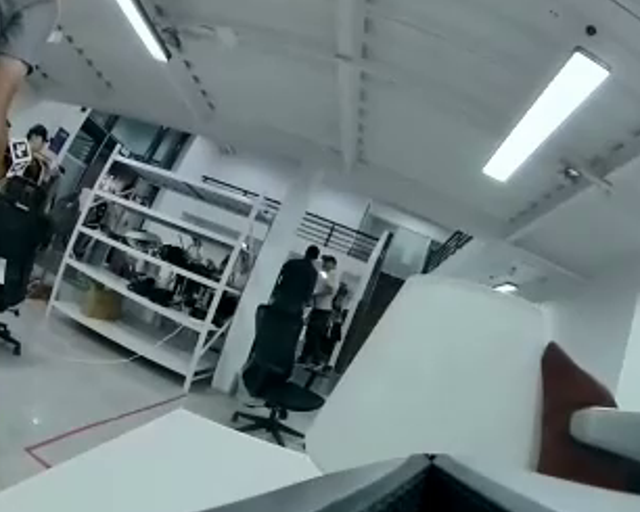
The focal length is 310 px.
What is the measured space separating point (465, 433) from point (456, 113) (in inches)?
103.92

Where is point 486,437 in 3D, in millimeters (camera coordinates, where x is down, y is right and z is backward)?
(120, 103, -164)

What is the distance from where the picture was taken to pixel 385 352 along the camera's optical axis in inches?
8.89

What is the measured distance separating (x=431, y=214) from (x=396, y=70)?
1.71 meters

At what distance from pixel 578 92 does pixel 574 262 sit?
2921 millimetres

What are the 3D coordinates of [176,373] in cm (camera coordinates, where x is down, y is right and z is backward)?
(114.2, -152.4, -318.6)

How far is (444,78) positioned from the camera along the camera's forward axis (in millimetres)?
2040

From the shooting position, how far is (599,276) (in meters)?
2.76

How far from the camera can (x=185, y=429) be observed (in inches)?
24.28

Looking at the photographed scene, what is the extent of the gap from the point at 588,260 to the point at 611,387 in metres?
1.66

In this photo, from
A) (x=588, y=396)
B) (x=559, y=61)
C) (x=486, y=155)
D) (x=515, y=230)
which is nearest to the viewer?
(x=588, y=396)

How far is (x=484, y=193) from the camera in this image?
3.03 metres

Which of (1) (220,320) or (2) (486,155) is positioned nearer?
(2) (486,155)

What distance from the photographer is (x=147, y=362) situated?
3.15 m

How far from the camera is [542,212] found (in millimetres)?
2497

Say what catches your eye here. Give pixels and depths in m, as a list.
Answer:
- shade [444, 370]: 0.194 m
- cloth [559, 448]: 0.144 m

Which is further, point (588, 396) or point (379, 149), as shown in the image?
point (379, 149)

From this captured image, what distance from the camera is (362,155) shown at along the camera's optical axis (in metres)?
3.56
